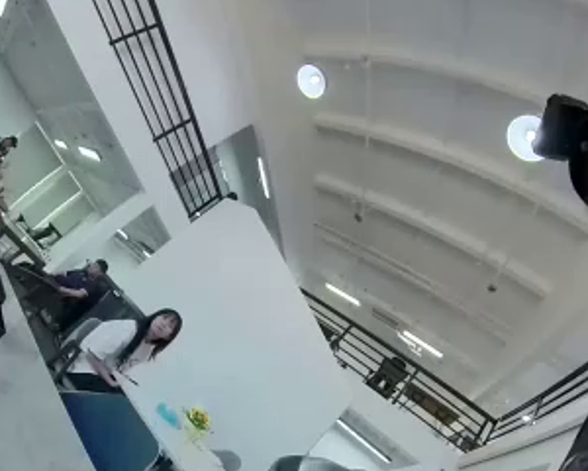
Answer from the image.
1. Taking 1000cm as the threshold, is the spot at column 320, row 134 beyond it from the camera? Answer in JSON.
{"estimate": false}
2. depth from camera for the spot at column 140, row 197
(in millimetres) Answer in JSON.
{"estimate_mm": 4195}
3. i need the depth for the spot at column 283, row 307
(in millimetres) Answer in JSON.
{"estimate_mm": 3417}
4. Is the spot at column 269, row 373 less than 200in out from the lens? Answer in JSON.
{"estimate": true}
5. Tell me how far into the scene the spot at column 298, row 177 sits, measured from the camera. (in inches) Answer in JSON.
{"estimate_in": 251.4}
